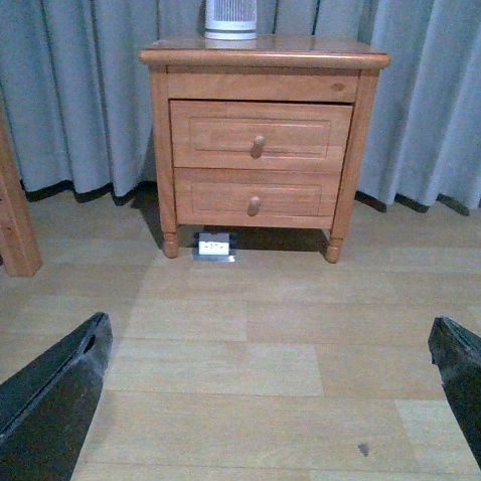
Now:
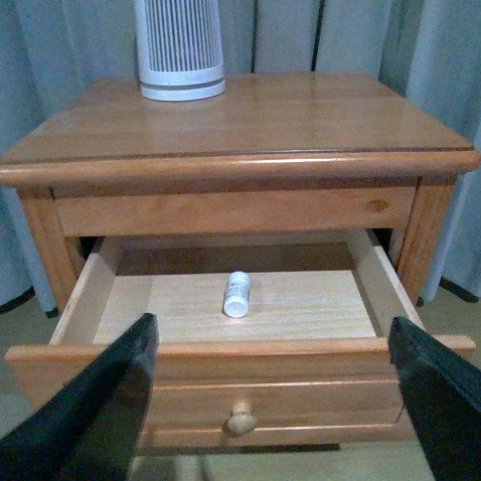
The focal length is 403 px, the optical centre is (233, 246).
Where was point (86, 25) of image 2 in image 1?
out of view
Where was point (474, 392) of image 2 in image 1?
on the gripper
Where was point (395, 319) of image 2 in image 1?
on the gripper
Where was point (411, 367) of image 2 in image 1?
on the gripper
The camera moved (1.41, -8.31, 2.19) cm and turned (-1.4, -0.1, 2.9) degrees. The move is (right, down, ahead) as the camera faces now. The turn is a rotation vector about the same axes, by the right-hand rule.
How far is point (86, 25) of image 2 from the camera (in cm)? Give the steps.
In image 1: out of view, so can't triangulate
Depth by eye ≈ 64.8 cm
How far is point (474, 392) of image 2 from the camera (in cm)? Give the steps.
In image 1: it moves with the camera, so can't triangulate
Depth by eye ≈ 7.2 cm
